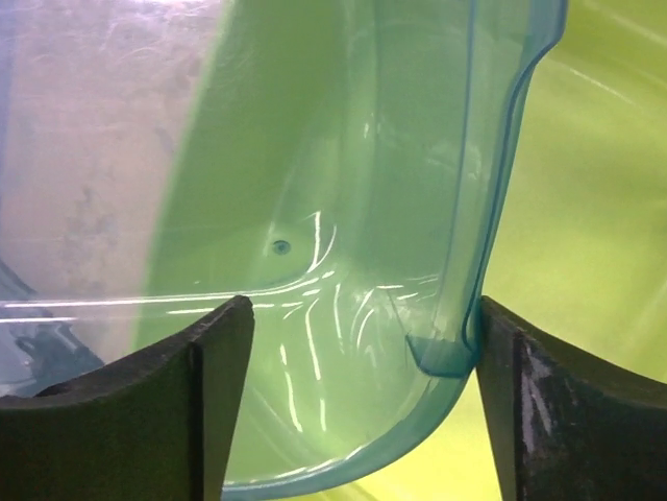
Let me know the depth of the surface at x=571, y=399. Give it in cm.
7 centimetres
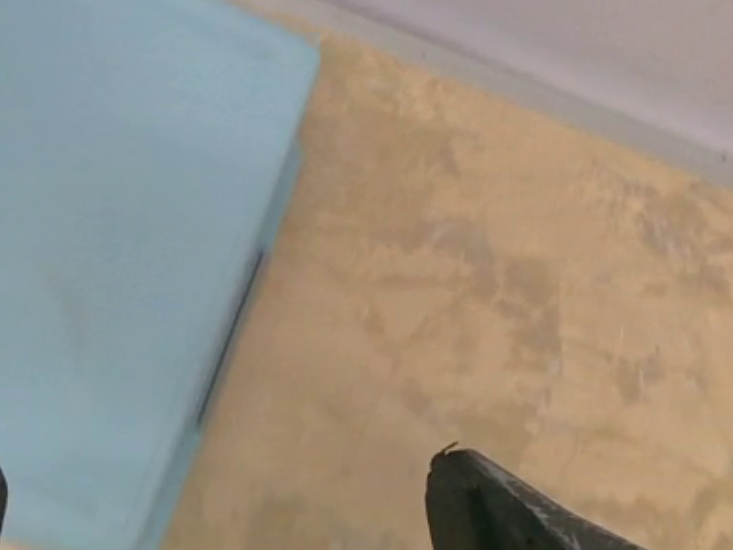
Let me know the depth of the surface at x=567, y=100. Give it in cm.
43 centimetres
